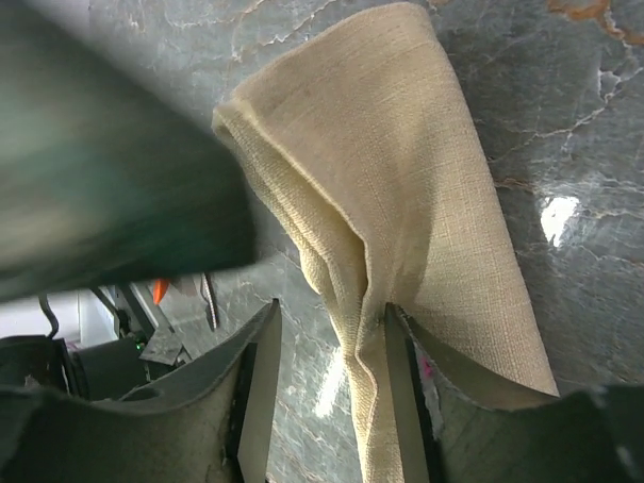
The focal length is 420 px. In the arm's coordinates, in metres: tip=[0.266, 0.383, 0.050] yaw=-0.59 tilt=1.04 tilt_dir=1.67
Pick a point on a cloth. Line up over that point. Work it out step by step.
Cloth: at (353, 135)
Spot straight below the gripper: (333, 314)
Offset right in the image ~ 0.016 m
Offset up in the image ~ 0.060 m
Image right, in the arm's axes = (cos(yaw), sin(yaw)) = (cos(-0.59), sin(-0.59)) = (0.831, -0.556)
Image up, in the arm's axes = (-sin(yaw), cos(yaw)) = (0.556, 0.831)
Move = offset right * image right + offset up * image up = 0.016 * (0.831, -0.556) + 0.060 * (0.556, 0.831) = (0.047, 0.041) m
Goal = tip + move = (0.266, 0.383) + (0.047, 0.041) = (0.313, 0.424) m
Distance to move = sqrt(0.047**2 + 0.041**2) = 0.062 m
Lined up before moving (within 0.02 m)? 0.062 >= 0.02, so no
